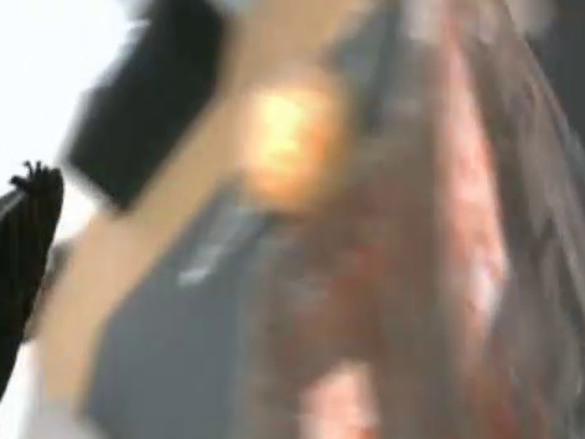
- Which has more distance from the camera: point (96,144) or point (264,179)?
= point (96,144)
- Checking: how far is point (68,345) from my camera right now, in cm?
= 69.2
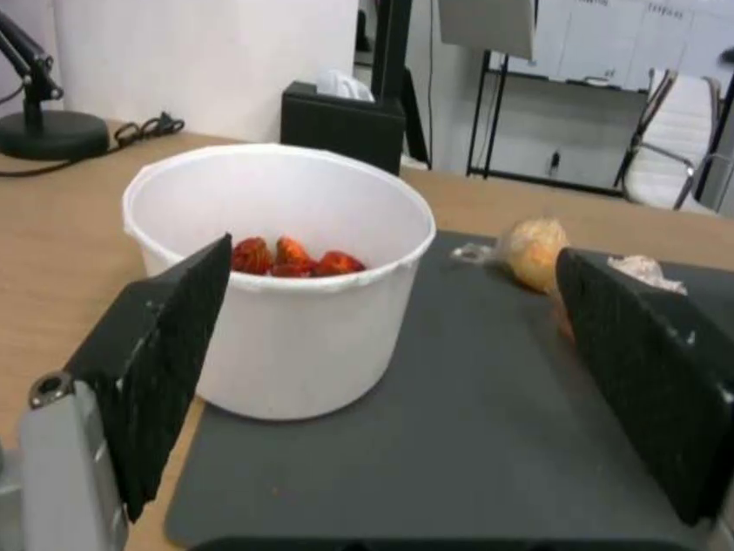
- Which has more distance from the camera: point (566,493) or point (618,284)?
= point (566,493)
- Checking: how far is the bowl at (304,343) from my camera right now, in cm?
= 25.3
